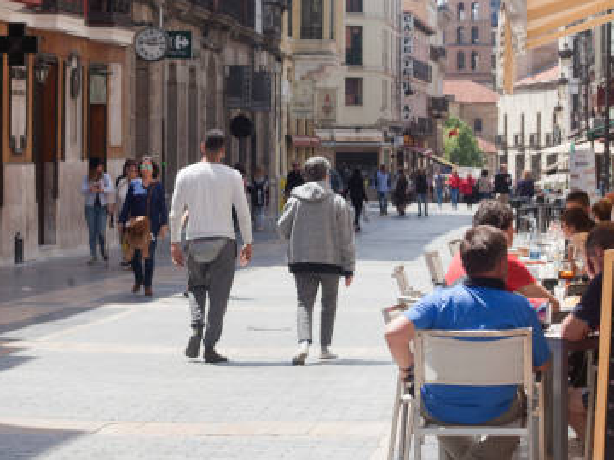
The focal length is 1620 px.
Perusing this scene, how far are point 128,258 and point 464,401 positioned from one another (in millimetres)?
13329

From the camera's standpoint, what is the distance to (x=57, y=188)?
93.9 ft

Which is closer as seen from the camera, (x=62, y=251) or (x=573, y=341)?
(x=573, y=341)

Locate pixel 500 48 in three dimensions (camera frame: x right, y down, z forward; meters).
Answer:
(1.10, -1.03, 9.21)

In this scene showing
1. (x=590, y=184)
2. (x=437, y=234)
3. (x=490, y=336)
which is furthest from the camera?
(x=437, y=234)

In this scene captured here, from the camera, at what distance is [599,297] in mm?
7470

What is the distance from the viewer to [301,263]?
1360 cm

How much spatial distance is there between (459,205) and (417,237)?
126ft

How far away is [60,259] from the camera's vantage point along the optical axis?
90.4 feet

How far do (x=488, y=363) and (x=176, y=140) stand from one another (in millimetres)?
31545

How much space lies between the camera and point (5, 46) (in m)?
22.5

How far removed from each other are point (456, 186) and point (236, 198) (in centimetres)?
6215

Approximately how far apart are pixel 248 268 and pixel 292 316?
839 cm

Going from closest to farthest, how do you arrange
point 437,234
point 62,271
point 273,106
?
1. point 62,271
2. point 437,234
3. point 273,106

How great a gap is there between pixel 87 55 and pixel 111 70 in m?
1.52

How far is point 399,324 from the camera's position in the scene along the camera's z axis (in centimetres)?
747

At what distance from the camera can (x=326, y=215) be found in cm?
1358

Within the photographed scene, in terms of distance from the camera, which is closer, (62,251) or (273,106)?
(62,251)

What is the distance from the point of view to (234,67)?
1729 inches

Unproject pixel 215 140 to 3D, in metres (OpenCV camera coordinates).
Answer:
(-0.76, -0.74, 13.44)

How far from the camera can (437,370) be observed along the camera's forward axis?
24.0ft

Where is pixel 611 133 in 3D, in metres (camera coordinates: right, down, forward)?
(8.81, -2.79, 47.33)

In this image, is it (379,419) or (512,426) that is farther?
(379,419)
